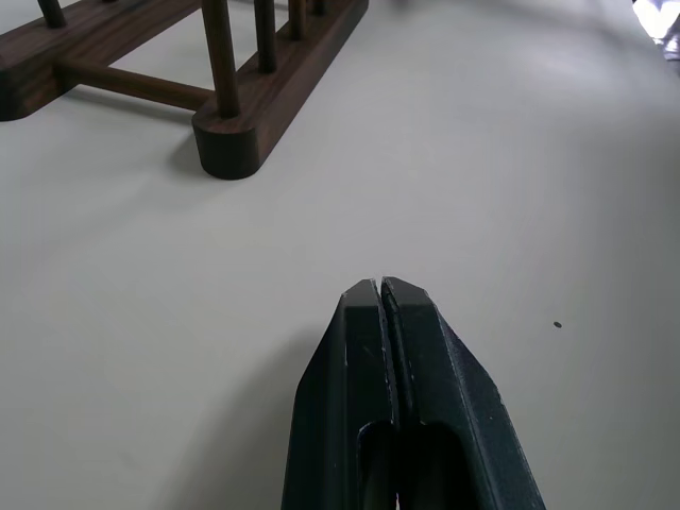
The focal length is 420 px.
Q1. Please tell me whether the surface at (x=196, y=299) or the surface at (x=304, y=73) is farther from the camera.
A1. the surface at (x=304, y=73)

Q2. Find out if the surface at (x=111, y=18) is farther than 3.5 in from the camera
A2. yes

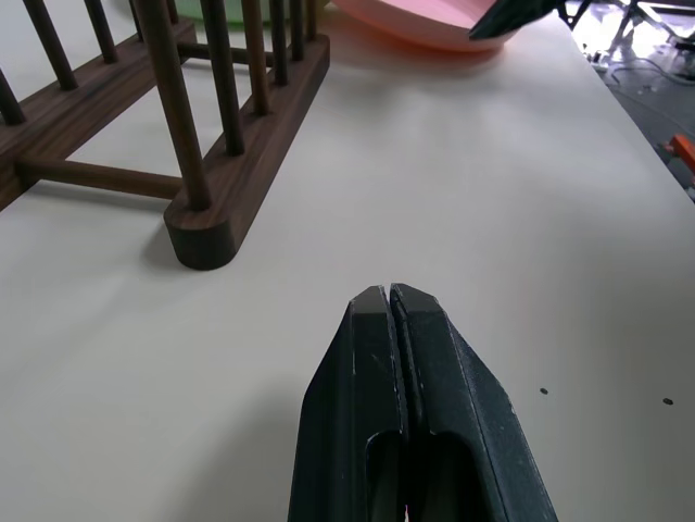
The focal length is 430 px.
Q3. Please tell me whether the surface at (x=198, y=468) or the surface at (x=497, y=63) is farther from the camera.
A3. the surface at (x=497, y=63)

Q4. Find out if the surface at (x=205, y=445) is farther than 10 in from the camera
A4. no

